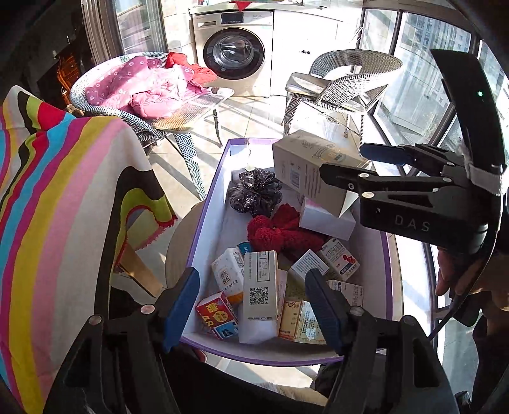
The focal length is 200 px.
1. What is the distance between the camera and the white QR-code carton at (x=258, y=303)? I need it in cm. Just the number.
21.7
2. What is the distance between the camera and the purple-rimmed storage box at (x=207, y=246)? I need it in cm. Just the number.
26.7
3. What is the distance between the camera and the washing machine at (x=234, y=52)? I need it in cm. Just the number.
124.6
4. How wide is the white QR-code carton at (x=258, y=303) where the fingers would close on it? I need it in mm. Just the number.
40
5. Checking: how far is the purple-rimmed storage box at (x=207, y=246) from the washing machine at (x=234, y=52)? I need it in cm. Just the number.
179.2
